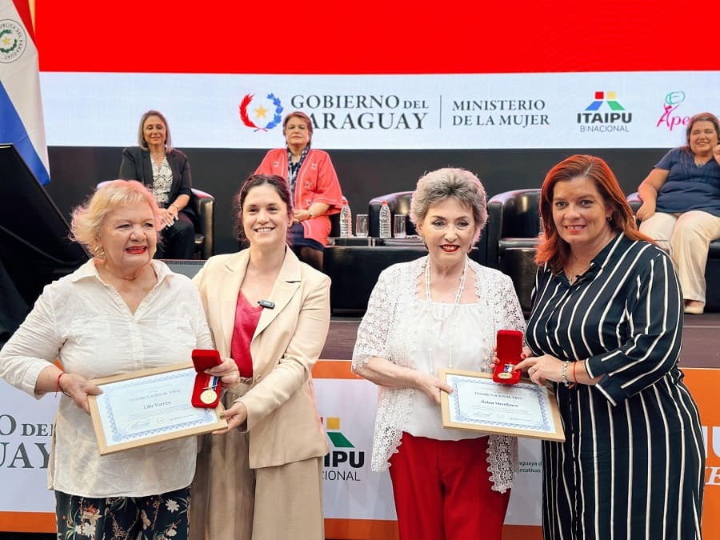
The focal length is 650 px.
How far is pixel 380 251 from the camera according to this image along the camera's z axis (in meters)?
4.73

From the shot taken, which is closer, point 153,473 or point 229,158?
point 153,473

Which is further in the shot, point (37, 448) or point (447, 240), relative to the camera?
point (37, 448)

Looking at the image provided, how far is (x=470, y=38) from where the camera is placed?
6141 millimetres

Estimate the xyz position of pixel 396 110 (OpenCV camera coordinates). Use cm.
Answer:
(35, -153, 627)

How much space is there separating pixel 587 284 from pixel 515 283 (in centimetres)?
306

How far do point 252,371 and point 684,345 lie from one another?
2.66m

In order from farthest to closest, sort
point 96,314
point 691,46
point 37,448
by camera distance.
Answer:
point 691,46 > point 37,448 > point 96,314

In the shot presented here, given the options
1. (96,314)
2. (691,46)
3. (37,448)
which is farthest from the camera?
(691,46)

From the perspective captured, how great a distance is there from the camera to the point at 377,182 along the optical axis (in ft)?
21.5

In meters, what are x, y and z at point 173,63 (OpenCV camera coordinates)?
(-1.80, -1.99, 6.31)

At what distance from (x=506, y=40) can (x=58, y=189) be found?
15.4 feet

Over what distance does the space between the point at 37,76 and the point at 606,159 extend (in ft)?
17.1

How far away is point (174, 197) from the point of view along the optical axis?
5688mm

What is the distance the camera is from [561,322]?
6.40ft

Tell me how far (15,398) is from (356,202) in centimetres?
428

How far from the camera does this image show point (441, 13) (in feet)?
20.2

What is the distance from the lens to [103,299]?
1.86 metres

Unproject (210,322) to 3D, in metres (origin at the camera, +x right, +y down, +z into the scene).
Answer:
(-0.49, 0.17, 2.12)

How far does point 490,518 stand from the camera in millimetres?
2043

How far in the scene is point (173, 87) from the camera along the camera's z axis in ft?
20.7

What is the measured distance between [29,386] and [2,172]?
1.73 metres

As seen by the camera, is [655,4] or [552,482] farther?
[655,4]
